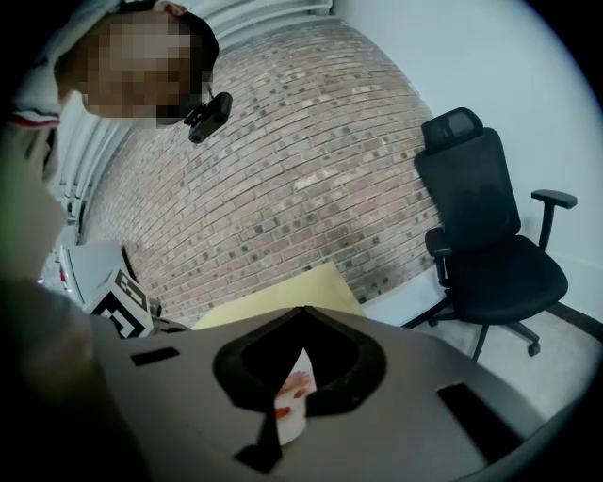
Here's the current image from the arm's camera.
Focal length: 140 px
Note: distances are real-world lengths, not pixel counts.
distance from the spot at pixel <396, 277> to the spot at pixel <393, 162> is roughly 0.639 m
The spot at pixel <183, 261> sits 0.753 m from the camera.
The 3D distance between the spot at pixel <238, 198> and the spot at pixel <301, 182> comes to 0.332 m.
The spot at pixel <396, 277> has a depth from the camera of 0.720 m.
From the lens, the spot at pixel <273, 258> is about 0.727 m away.
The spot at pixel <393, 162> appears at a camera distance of 0.630 m.
